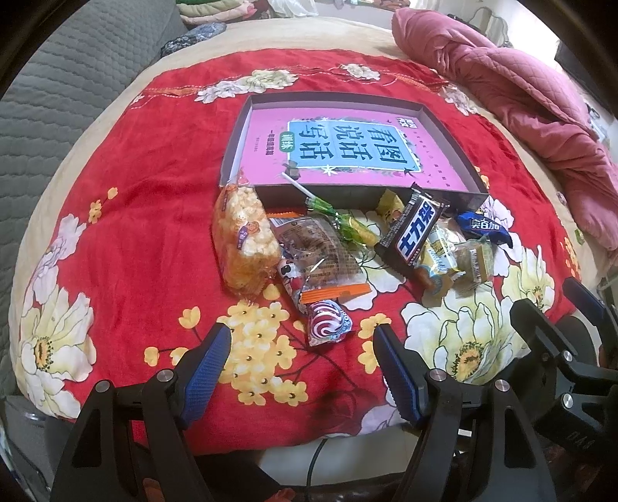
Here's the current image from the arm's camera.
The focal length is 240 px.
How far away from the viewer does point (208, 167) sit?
255 mm

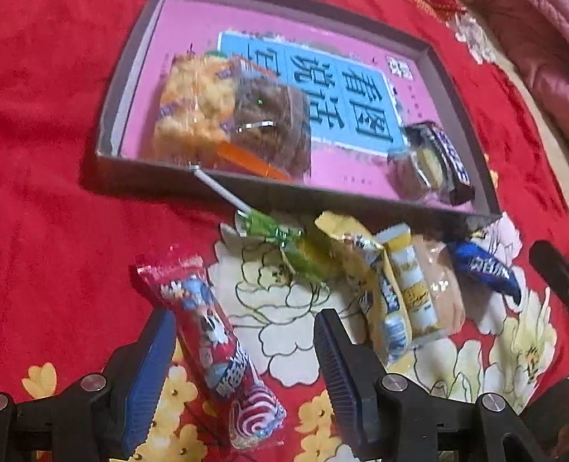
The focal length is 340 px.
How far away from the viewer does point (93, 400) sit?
63 mm

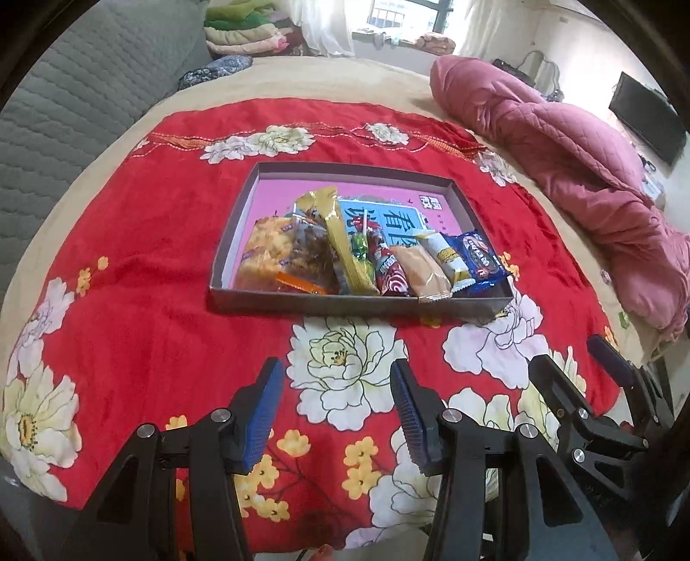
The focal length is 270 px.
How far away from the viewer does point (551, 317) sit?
266 mm

